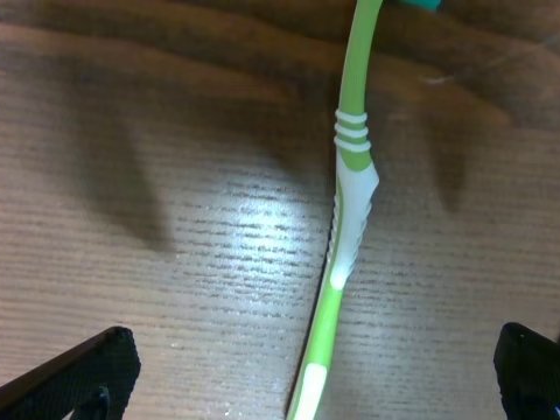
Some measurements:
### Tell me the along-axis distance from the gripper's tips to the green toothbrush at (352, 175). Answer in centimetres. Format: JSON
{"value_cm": 2.2}

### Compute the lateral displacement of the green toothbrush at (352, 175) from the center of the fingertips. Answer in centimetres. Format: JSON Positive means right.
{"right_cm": 1.3}

